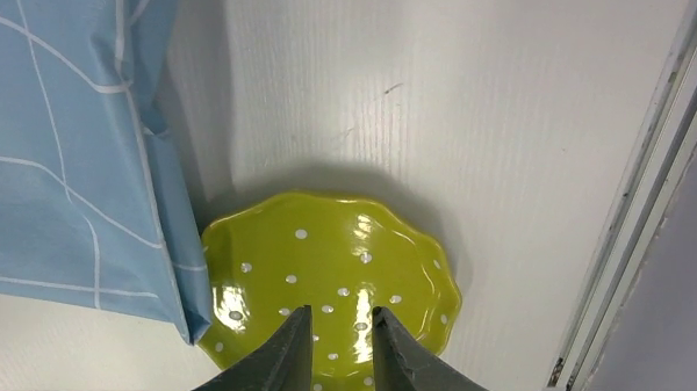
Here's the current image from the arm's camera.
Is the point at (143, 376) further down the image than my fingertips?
Yes.
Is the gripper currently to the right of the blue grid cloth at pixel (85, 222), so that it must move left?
yes
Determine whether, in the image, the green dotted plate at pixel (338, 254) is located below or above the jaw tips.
The green dotted plate at pixel (338, 254) appears above the jaw tips in the image.
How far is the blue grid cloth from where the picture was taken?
Looks like 291 millimeters.
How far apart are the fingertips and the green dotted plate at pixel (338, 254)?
The fingertips are 154 millimeters from the green dotted plate.
